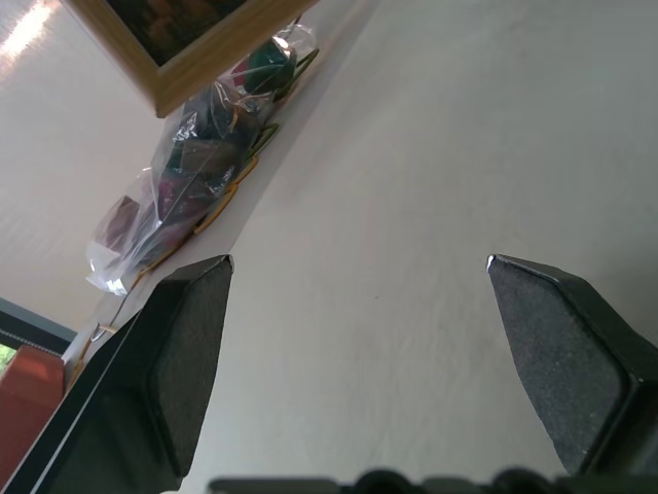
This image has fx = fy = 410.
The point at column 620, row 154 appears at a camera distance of 12 centimetres.
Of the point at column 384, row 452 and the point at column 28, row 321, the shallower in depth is the point at column 384, row 452.
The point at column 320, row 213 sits 23 centimetres from the camera.
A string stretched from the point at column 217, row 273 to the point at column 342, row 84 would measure 30 centimetres.
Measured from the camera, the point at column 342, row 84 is 35 centimetres away.
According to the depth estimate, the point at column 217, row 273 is 9 centimetres from the camera.
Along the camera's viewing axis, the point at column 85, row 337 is 52 centimetres out.
